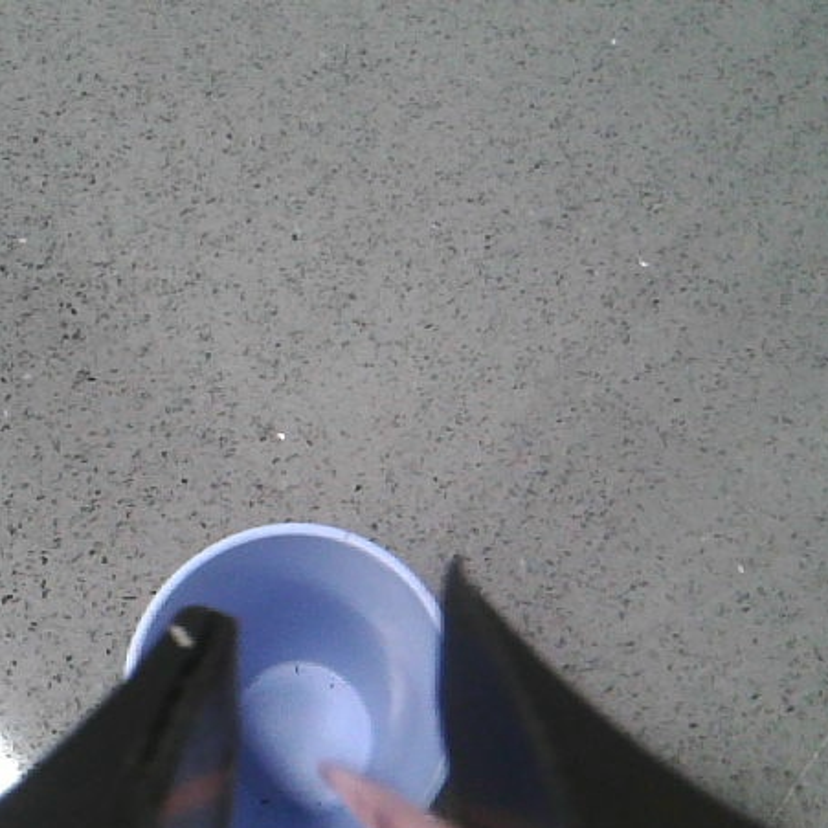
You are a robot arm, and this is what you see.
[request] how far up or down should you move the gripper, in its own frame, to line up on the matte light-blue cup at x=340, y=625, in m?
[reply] down: 0.08
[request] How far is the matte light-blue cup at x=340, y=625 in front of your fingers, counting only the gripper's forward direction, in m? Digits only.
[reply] 0.14
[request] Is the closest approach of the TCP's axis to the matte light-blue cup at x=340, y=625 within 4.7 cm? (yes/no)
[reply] No.
